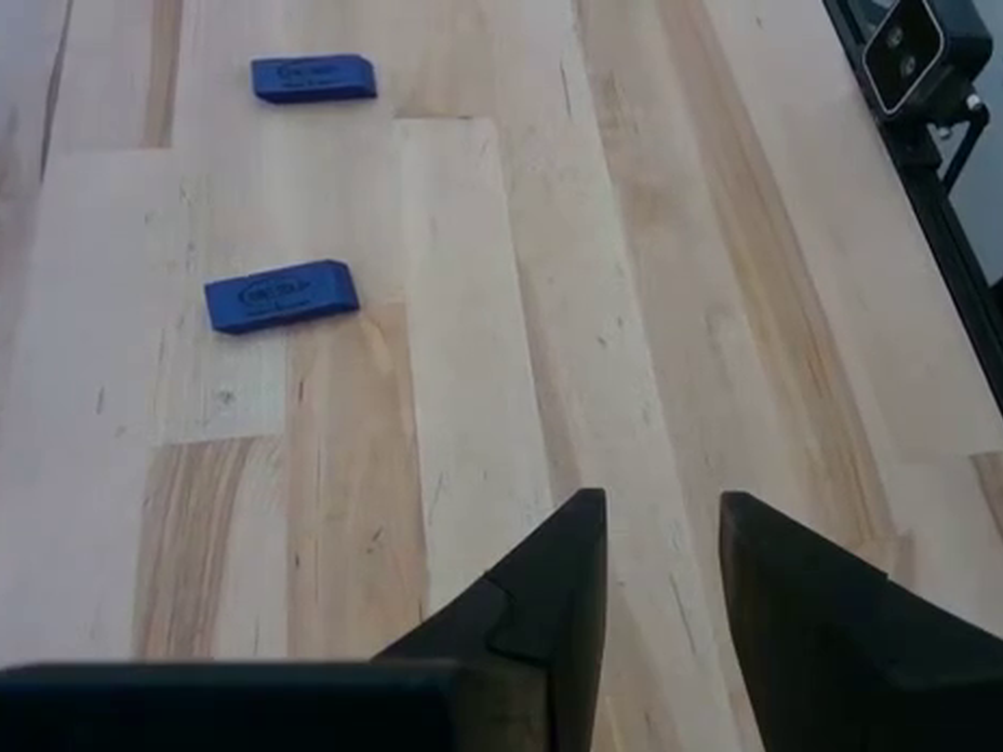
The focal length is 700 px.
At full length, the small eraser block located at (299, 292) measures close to 1.9 inches.
